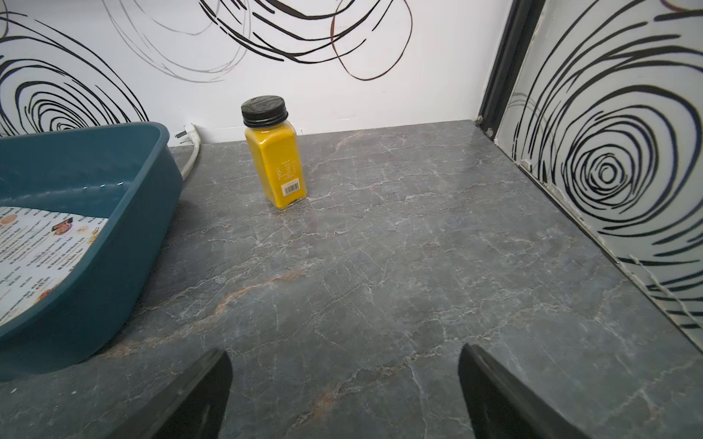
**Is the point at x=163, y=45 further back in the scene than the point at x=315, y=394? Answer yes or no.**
yes

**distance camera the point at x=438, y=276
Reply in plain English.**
Roughly 21.7 centimetres from the viewpoint.

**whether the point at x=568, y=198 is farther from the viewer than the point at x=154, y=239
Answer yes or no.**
yes

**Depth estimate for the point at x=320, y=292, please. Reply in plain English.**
It's 21.3 centimetres away.

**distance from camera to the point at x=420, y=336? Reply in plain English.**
Looks like 18.3 centimetres.

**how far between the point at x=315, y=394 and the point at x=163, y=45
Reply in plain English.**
It comes to 49.0 centimetres.

